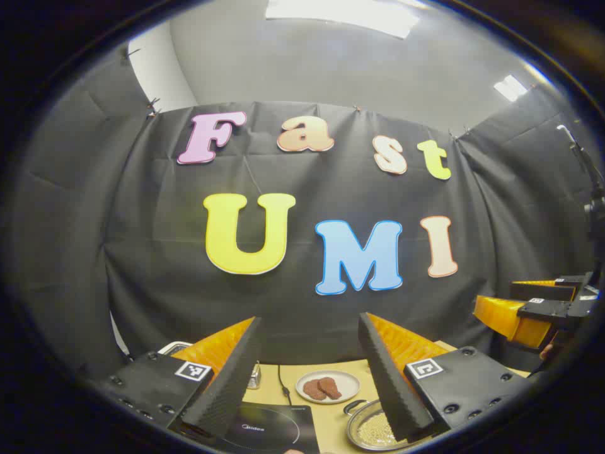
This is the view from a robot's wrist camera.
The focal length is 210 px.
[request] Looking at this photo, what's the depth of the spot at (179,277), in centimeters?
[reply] approx. 59.4 centimeters
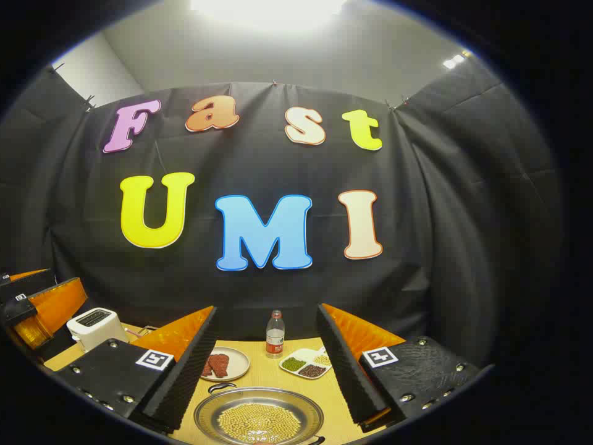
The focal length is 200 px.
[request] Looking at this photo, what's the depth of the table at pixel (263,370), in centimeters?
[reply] approx. 44.0 centimeters
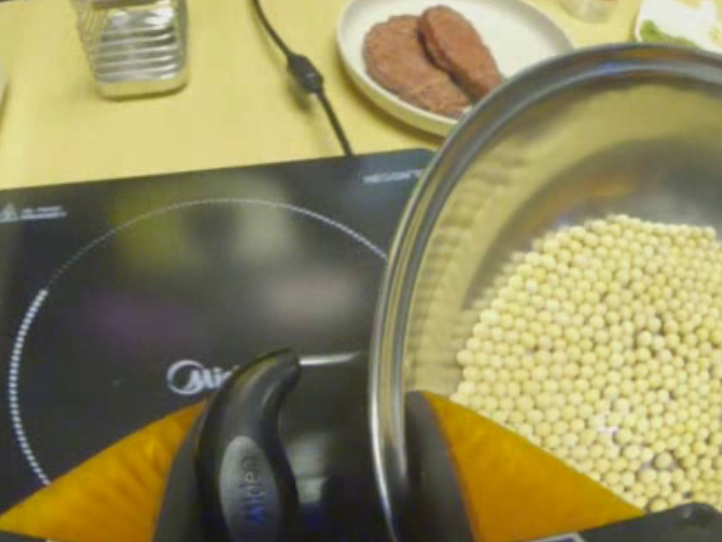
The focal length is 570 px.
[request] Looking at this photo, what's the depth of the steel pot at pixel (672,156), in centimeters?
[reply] approx. 21.0 centimeters
